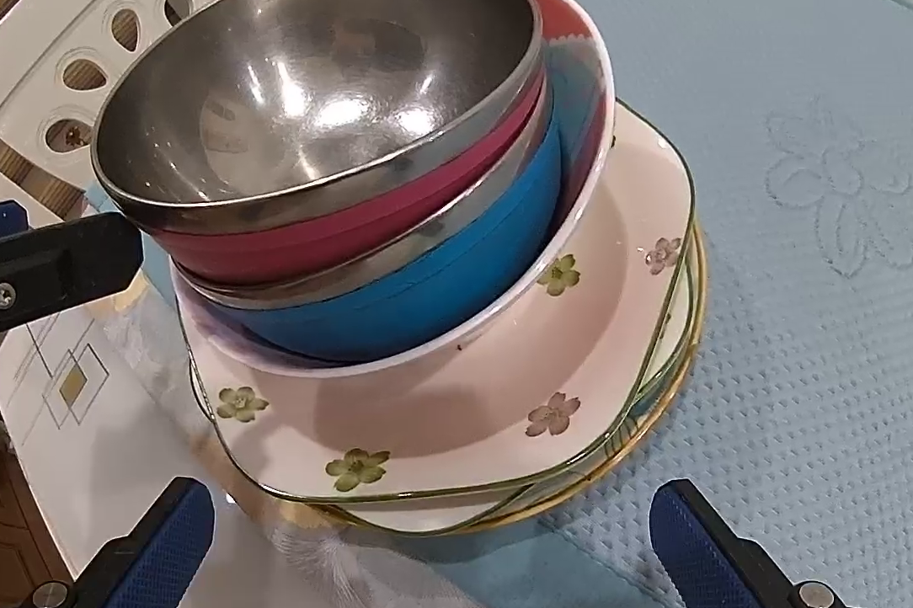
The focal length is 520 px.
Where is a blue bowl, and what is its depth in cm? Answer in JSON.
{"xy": [403, 310], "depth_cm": 11.3}
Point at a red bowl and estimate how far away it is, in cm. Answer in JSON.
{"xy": [296, 249], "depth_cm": 9.8}
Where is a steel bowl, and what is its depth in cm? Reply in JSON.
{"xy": [328, 82], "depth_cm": 15.1}
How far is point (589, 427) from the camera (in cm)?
13.2
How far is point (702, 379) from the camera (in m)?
0.174
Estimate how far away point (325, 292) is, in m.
0.107
